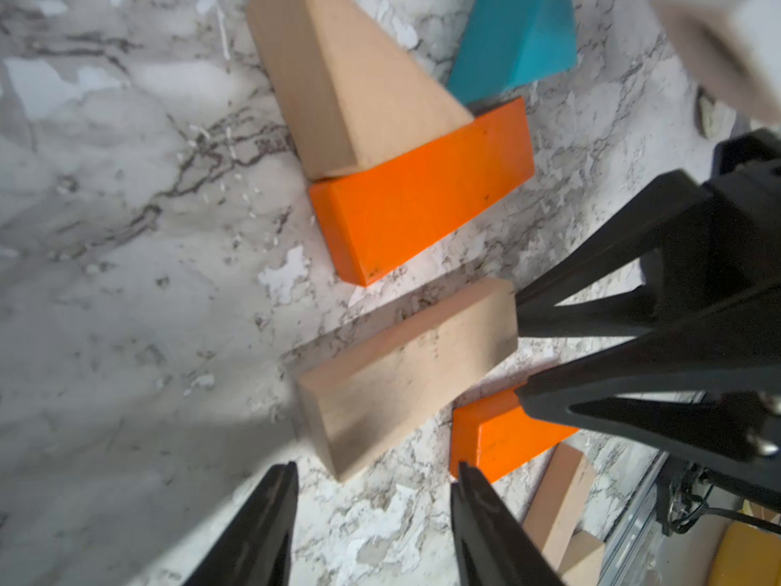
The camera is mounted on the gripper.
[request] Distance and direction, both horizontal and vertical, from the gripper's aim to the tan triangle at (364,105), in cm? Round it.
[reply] left: 0 cm and up: 8 cm
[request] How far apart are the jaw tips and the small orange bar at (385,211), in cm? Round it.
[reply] 7 cm
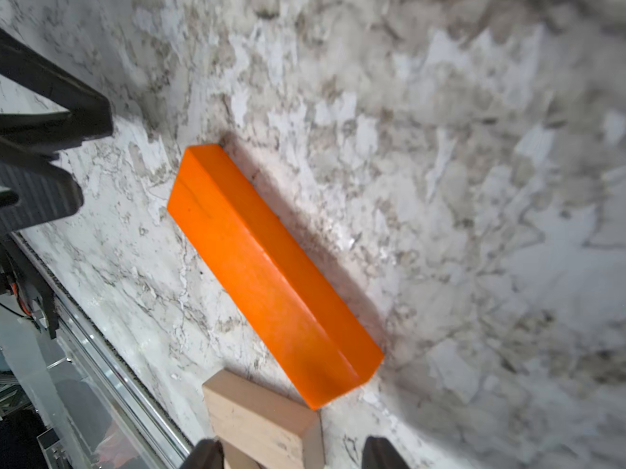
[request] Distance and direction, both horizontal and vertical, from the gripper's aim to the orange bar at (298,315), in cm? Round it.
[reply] right: 0 cm and up: 4 cm
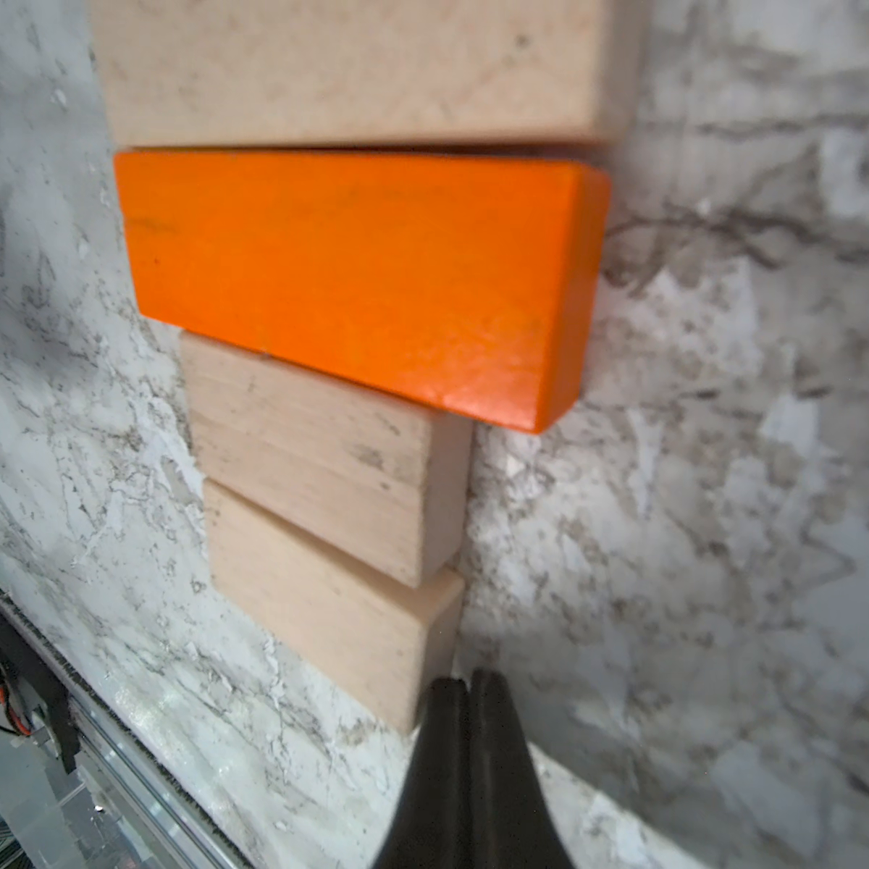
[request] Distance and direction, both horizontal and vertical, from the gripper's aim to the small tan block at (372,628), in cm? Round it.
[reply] left: 2 cm and up: 2 cm
